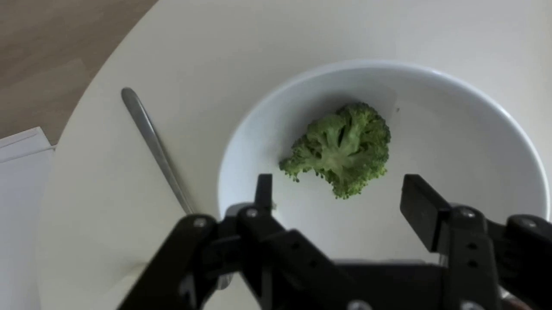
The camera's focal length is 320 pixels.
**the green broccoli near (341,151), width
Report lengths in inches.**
about 2.1 inches

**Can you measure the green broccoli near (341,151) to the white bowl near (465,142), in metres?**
about 0.070 metres

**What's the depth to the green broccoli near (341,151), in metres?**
about 0.192 metres

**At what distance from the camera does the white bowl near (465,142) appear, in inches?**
about 7.1 inches

